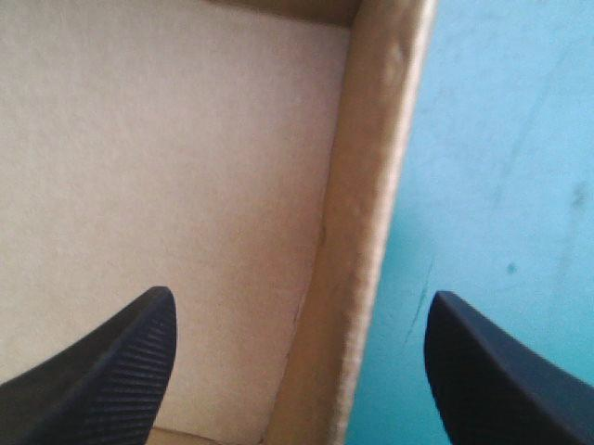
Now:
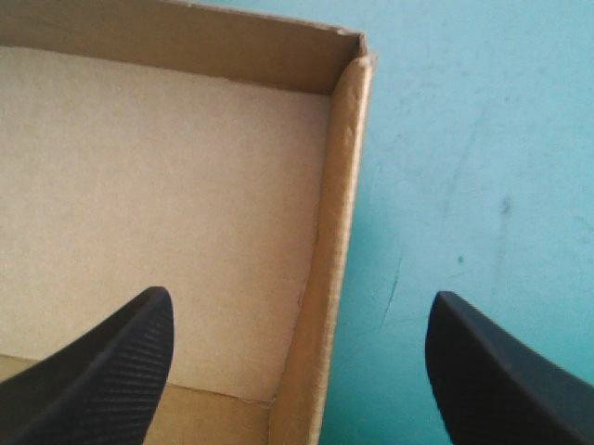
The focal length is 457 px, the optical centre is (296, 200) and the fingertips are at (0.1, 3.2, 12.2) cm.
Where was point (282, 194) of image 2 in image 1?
[277, 171]
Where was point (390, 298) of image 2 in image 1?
[415, 316]
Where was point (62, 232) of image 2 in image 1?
out of view
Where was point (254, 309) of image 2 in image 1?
[237, 327]
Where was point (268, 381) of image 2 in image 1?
[254, 421]
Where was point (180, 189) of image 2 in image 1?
[139, 162]
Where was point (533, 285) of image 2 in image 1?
out of view
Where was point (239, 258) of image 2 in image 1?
[218, 259]
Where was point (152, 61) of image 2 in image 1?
out of view
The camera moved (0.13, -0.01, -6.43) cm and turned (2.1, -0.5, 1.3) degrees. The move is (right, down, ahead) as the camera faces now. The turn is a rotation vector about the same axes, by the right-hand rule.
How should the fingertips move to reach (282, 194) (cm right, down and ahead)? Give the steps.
Same point in image 1: (277, 171)
Lens distortion: small
Corrected for the turn = (277, 171) rotated by (-2.1, 0.5, -1.3) degrees = (281, 188)
Disparity in y = 188 - 194 = -6 px, too small to triangulate
Depth: about 25.0 cm
Right of the camera = (x - centre x) * depth / focal length = (282 - 296) * 25.0 / 457 = -0.8 cm
Down from the camera = (y - centre y) * depth / focal length = (194 - 200) * 25.0 / 457 = -0.3 cm
From the fingertips = (right, down, depth) - fingertips = (-0.8, -0.3, 25.0) - (0.1, 3.2, 12.2) = (-0.9, -3.5, 12.8) cm
Between the fingers? no
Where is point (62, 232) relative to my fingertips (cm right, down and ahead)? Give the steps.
Same point in image 1: out of view, so can't triangulate
Depth: about 25.5 cm
Right of the camera: about -12.9 cm
Down from the camera: about 1.7 cm
From the fingertips = (right, down, depth) - fingertips = (-12.9, 1.7, 25.5) - (0.1, 3.2, 12.2) = (-13.0, -1.5, 13.3) cm
Between the fingers? no
